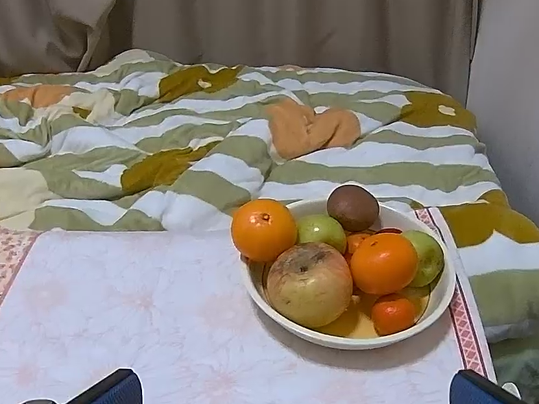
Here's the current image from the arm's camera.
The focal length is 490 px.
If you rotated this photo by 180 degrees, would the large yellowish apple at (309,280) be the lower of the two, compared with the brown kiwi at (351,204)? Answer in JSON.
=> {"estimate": "no"}
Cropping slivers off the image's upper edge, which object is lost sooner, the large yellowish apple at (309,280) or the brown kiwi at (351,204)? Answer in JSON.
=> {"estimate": "the brown kiwi"}
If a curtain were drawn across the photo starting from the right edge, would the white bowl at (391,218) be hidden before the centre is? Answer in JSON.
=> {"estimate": "yes"}
